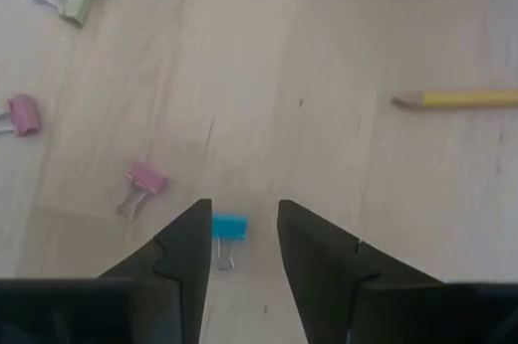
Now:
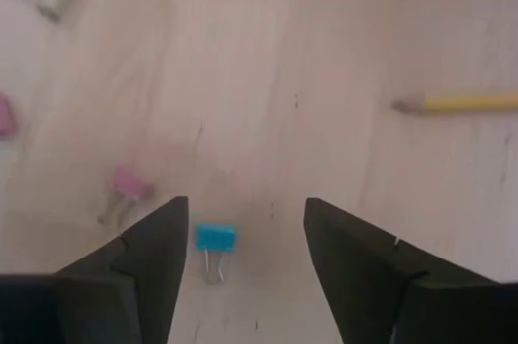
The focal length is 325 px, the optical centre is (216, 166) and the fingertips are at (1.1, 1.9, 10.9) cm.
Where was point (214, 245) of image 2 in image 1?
[226, 233]
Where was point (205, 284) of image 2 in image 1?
[217, 270]
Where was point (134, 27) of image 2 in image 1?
[149, 32]
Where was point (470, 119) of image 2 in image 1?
[467, 114]
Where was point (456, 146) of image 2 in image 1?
[453, 140]
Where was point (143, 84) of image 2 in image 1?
[157, 85]
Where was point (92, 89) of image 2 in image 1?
[110, 90]
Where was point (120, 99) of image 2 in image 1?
[135, 100]
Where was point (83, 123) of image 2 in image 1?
[102, 122]
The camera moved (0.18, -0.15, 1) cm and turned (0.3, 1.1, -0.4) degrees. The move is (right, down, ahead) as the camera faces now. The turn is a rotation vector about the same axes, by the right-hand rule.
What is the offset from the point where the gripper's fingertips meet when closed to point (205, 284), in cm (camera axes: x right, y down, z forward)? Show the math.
Match in image 1: (217, 270)
Lens distortion: small
With the camera's turn undone = (217, 270) rotated by (-0.3, -1.1, 0.4) degrees = (210, 272)
Parallax in y = 272 - 284 = -12 px
Pixels from centre = 272 - 166 = 106 px
Depth = (focal length * move down - pixels from centre * move ahead) / parallax = (325 * (-0.15) - 106 * 1) / (-12) = (-48.75 - 106) / (-12) = -154.75 / (-12) = 12.9 cm
Right of the camera = (x - centre x) * depth / focal length = (205 - 216) * 12.9 / 325 = -0.4 cm
Down from the camera = (y - centre y) * depth / focal length = (284 - 166) * 12.9 / 325 = 4.7 cm
From the fingertips = (right, down, depth) - fingertips = (-0.4, 4.7, 12.9) - (1.1, 1.9, 10.9) = (-1.5, 2.8, 2.0) cm
Would the fingertips close on that exact spot? no
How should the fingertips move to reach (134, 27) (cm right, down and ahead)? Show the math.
Match in image 1: (149, 32)
Lens distortion: small, but the shift is too small to rely on once the turn is undone
Estimated depth ~ 13.0 cm
Right of the camera = (x - centre x) * depth / focal length = (134 - 216) * 13.0 / 325 = -3.3 cm
Down from the camera = (y - centre y) * depth / focal length = (27 - 166) * 13.0 / 325 = -5.6 cm
From the fingertips = (right, down, depth) - fingertips = (-3.3, -5.6, 13.0) - (1.1, 1.9, 10.9) = (-4.4, -7.5, 2.1) cm
Would the fingertips close on that exact spot? no
